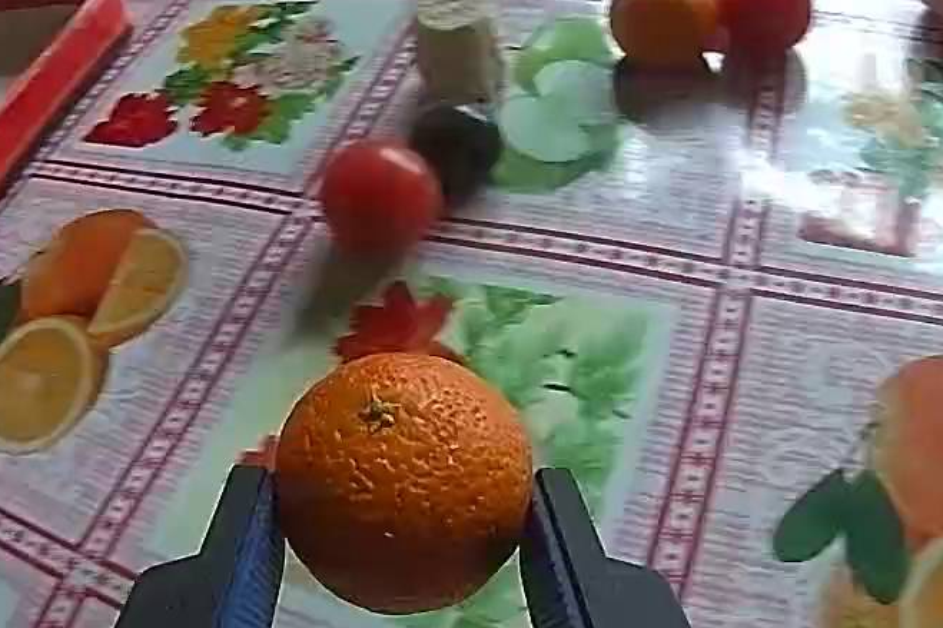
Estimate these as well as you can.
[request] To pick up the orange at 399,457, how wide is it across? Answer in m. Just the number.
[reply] 0.033
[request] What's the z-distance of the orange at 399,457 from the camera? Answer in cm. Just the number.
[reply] 10.8
